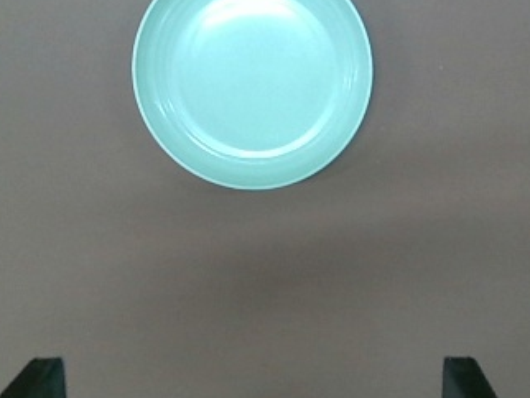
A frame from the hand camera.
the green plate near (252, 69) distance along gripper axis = 0.39 m
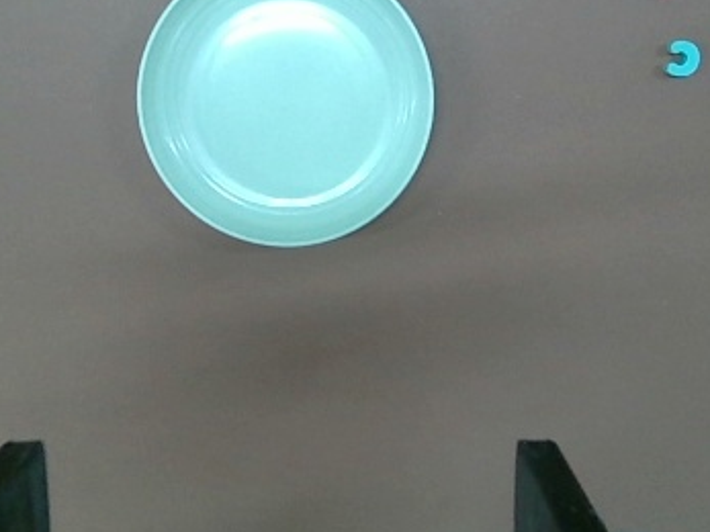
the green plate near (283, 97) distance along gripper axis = 0.39 m
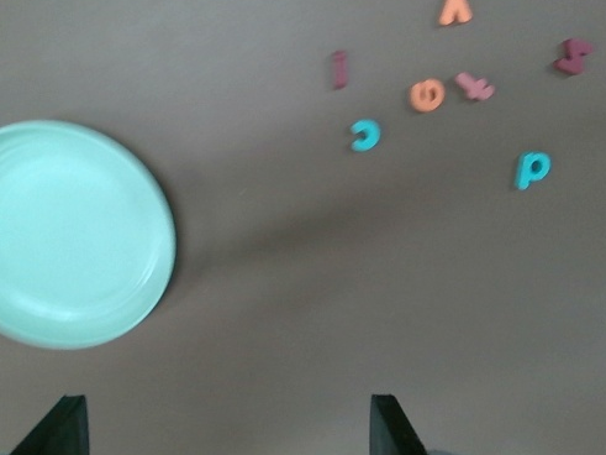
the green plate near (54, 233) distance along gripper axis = 0.26 m
